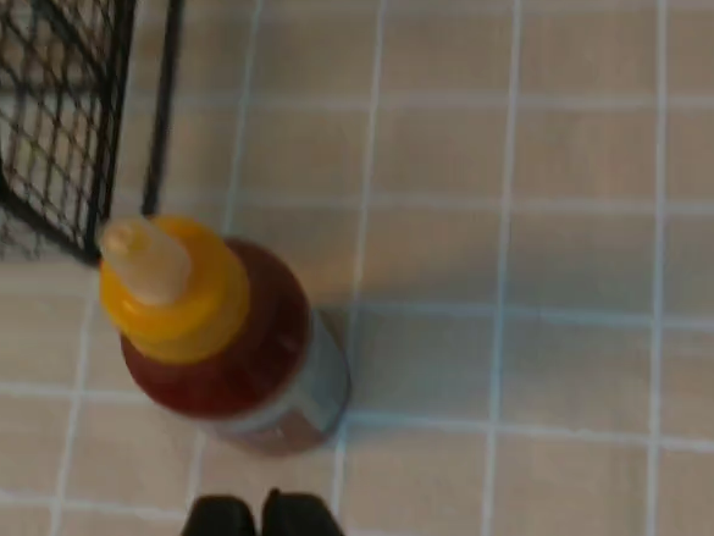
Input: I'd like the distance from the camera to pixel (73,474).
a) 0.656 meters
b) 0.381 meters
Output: b
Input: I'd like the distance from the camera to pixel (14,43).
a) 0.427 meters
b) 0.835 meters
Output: a
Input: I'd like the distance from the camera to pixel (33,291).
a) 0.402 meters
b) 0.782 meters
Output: a
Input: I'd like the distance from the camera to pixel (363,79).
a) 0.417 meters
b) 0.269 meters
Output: a
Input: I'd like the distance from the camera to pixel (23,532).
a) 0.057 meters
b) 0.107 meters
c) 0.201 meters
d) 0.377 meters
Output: d
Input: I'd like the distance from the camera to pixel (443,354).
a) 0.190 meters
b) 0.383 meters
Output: b
